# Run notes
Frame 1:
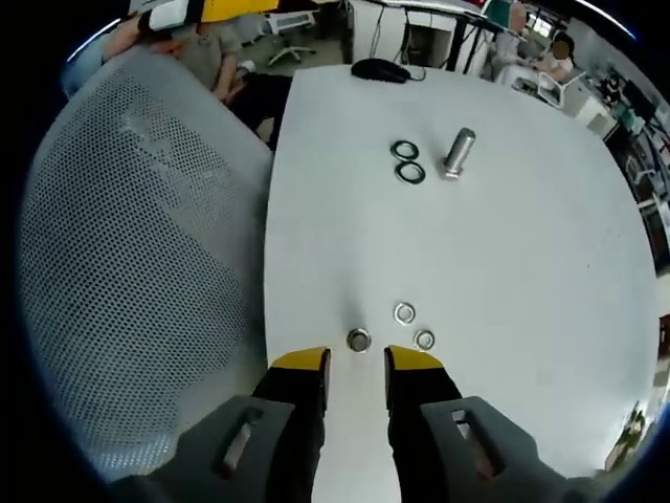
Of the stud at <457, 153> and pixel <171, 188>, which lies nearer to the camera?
pixel <171, 188>
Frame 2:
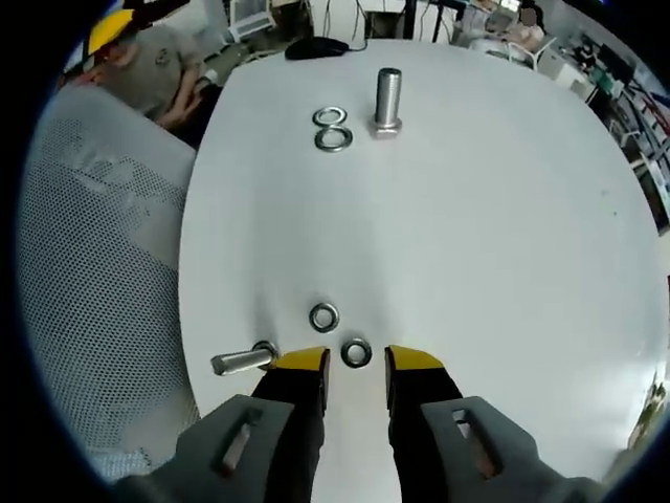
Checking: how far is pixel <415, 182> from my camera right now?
165 mm
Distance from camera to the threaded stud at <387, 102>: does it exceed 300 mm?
no
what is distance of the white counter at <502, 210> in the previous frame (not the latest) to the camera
217 mm
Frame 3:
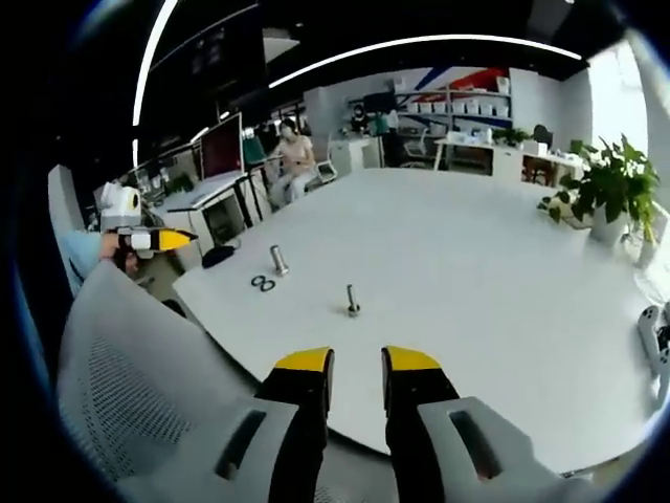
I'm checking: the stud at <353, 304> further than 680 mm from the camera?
no
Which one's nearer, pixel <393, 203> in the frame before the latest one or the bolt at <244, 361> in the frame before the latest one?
the bolt at <244, 361> in the frame before the latest one
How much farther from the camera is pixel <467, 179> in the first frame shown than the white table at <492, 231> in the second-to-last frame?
83 mm
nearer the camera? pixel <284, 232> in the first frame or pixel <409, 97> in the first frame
pixel <284, 232> in the first frame
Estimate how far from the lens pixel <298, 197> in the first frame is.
227 mm
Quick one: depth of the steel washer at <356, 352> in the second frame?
126 mm
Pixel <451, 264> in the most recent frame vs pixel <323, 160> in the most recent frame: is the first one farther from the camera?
no
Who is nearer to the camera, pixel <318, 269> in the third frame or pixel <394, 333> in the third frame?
pixel <394, 333> in the third frame
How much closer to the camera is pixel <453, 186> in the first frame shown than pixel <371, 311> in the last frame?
118 mm
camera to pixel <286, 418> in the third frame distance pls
52 mm
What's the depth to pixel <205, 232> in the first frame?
168 mm
